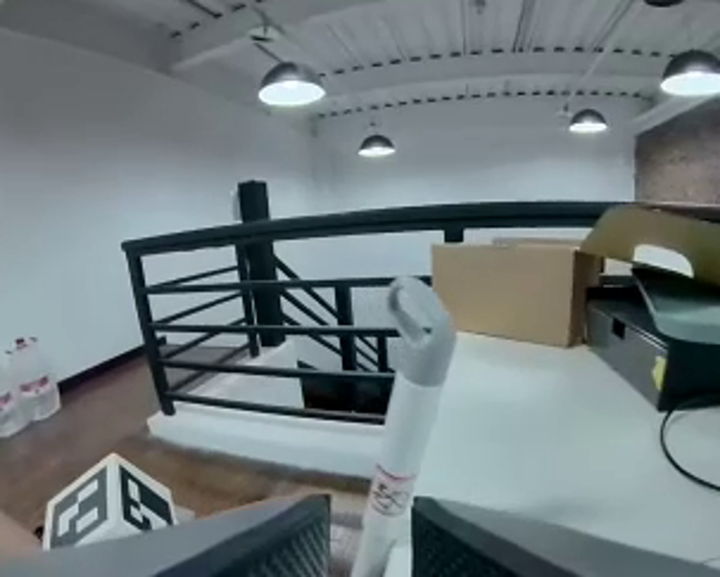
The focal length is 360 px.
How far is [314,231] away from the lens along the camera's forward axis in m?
1.228

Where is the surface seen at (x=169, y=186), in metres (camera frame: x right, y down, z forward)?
(-1.862, -1.021, 3.288)

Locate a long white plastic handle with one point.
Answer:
(393, 433)

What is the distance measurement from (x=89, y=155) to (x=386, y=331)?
2.821m

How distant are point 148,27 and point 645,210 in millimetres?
4090

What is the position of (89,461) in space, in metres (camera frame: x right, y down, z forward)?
(-1.335, 0.815, 1.404)

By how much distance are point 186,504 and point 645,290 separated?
1517mm

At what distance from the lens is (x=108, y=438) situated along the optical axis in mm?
1621

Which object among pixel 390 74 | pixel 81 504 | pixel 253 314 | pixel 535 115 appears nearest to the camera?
pixel 81 504

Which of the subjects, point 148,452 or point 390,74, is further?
point 390,74

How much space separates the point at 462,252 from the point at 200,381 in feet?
6.289

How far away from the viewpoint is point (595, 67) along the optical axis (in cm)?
327.5

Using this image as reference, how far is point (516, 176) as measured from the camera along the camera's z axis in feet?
18.158

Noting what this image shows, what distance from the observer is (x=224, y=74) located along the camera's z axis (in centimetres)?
388.7

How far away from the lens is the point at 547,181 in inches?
213.13

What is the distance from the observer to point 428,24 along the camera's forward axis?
10.892ft

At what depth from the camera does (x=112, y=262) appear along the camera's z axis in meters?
2.720

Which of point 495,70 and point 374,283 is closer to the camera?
point 374,283
